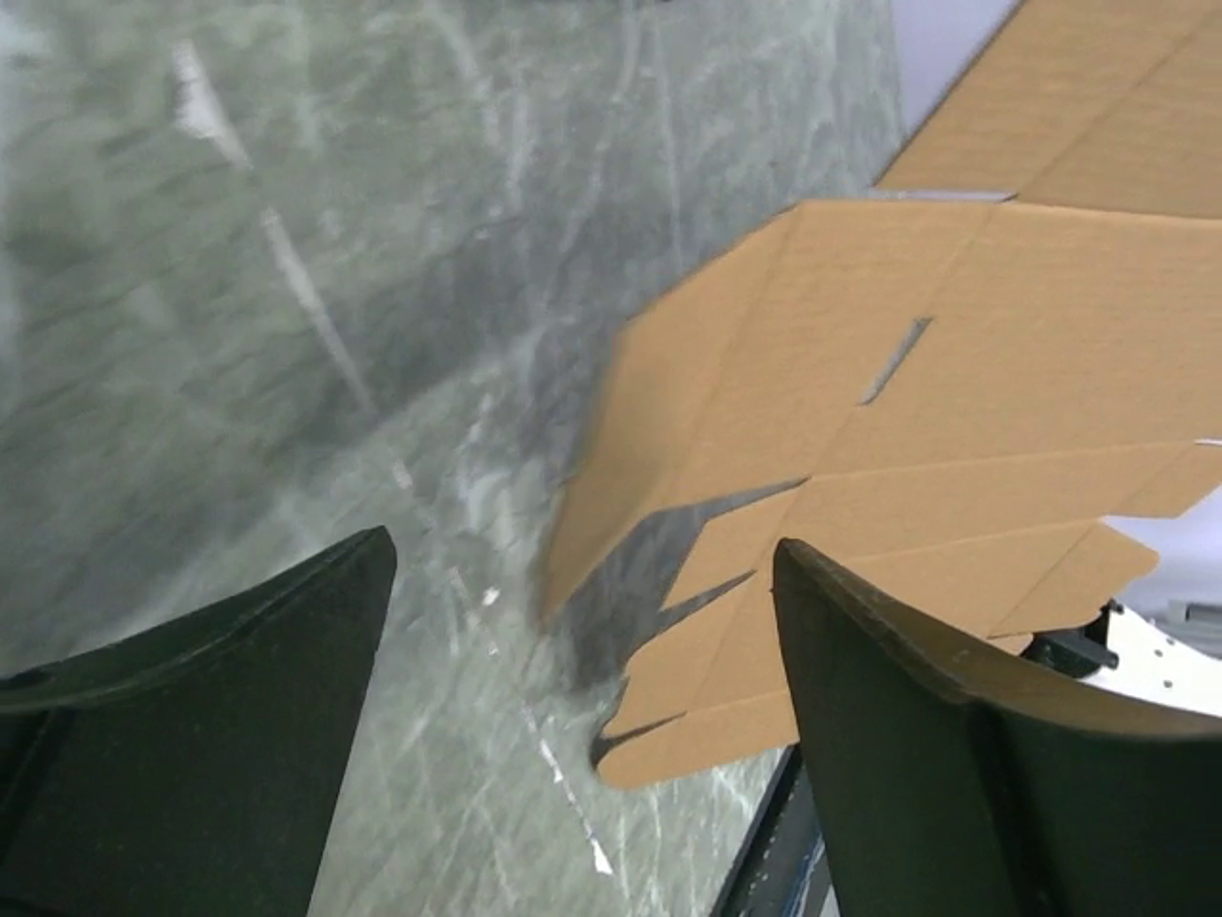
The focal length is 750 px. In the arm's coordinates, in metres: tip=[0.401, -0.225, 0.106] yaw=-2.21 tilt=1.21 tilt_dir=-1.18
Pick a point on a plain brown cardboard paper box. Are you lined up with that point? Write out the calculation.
Plain brown cardboard paper box: pixel (1051, 402)
Where the gripper would land, going straight down: (323, 534)
Error right in the picture: about 0.137 m
Error up in the picture: about 0.041 m
Picture right, in the arm's axes = (cos(yaw), sin(yaw)) = (cos(-2.21), sin(-2.21)) = (-0.597, -0.803)
Picture up, in the arm's axes = (-sin(yaw), cos(yaw)) = (0.803, -0.597)
Move = error right * picture right + error up * picture up = 0.137 * (-0.597, -0.803) + 0.041 * (0.803, -0.597) = (-0.049, -0.134) m
Target = tip + move = (0.401, -0.225) + (-0.049, -0.134) = (0.352, -0.359) m
Distance to move = sqrt((-0.049)^2 + (-0.134)^2) = 0.143 m
Lined up (within 0.02 m)? 0.143 >= 0.02, so no
